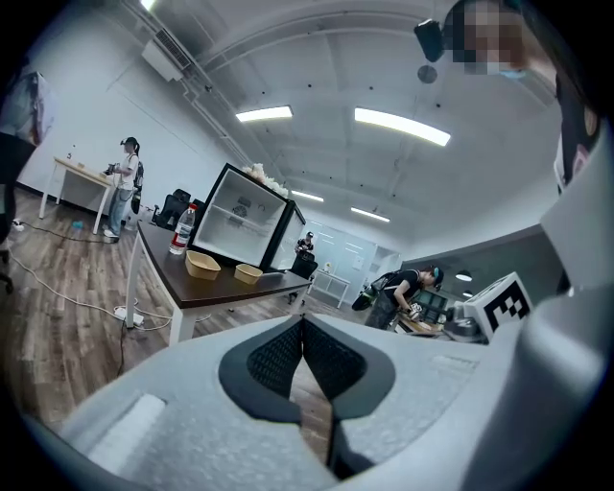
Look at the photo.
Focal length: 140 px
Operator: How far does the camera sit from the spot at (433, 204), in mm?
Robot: Somewhere near 3459 mm.
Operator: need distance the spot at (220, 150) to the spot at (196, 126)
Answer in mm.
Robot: approx 880 mm
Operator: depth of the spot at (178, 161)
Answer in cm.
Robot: The camera is 226.0 cm from the spot at (178, 161).
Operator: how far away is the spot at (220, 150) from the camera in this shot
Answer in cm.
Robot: That's 305.0 cm.
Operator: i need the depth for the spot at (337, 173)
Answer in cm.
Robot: Its depth is about 427.2 cm.
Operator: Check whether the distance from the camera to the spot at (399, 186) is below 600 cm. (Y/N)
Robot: Y
